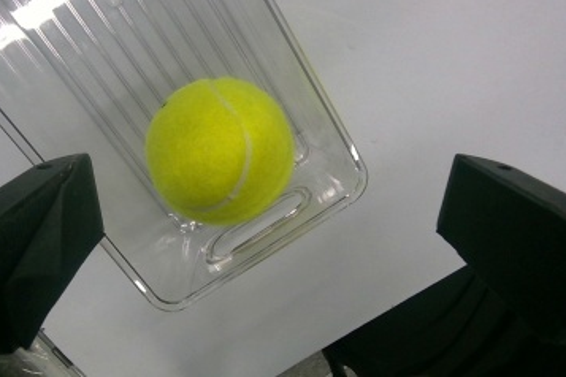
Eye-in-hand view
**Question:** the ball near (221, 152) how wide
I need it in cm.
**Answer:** The width of the ball near (221, 152) is 6.0 cm.

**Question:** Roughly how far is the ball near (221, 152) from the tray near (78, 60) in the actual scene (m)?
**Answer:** The real-world distance between the ball near (221, 152) and the tray near (78, 60) is approximately 0.106 m.

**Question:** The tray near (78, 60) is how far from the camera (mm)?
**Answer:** Along the camera's viewing axis, the tray near (78, 60) is 176 mm out.

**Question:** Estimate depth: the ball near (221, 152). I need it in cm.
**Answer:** Measured from the camera, the ball near (221, 152) is 12.9 cm away.

